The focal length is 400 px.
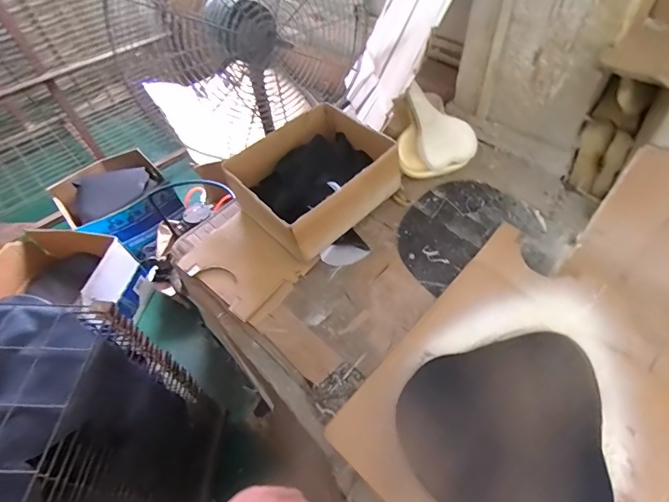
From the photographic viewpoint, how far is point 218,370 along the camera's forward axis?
1.684 m

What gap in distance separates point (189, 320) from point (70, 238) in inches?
24.27

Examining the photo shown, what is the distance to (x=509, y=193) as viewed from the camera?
985 millimetres

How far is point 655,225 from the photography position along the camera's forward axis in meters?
0.788

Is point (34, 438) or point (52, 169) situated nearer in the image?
point (34, 438)

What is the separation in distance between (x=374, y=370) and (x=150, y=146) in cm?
236.1

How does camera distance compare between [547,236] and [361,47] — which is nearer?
[547,236]

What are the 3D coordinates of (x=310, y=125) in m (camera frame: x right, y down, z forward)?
(-0.060, -0.322, 1.030)

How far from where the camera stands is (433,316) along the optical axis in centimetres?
80.7

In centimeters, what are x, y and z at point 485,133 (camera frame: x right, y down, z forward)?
(42.4, -33.1, 108.6)

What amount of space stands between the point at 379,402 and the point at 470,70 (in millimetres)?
862

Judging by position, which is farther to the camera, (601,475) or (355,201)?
(355,201)

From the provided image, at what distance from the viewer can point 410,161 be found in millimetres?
1005

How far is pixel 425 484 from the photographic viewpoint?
25.94 inches

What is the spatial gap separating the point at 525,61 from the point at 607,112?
25.0cm

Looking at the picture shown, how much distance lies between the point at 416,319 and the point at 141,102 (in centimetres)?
210.3

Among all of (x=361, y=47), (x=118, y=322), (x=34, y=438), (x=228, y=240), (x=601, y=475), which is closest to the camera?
(x=601, y=475)

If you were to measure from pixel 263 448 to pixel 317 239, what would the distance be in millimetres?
927

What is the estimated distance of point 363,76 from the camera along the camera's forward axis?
4.091 feet

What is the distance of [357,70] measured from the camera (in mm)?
1292

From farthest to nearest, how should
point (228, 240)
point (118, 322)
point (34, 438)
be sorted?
point (228, 240)
point (118, 322)
point (34, 438)

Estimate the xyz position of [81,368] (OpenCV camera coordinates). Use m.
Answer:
(-0.469, 0.219, 0.785)

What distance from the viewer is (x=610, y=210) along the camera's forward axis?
81.9cm
